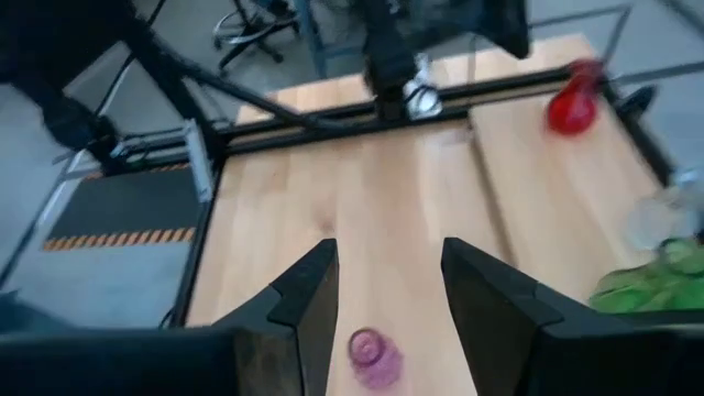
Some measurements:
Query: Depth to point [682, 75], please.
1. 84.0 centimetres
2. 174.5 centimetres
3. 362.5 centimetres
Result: 2. 174.5 centimetres
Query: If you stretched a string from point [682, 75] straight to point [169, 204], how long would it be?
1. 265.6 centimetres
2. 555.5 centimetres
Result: 1. 265.6 centimetres
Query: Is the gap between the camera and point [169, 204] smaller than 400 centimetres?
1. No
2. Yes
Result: 2. Yes
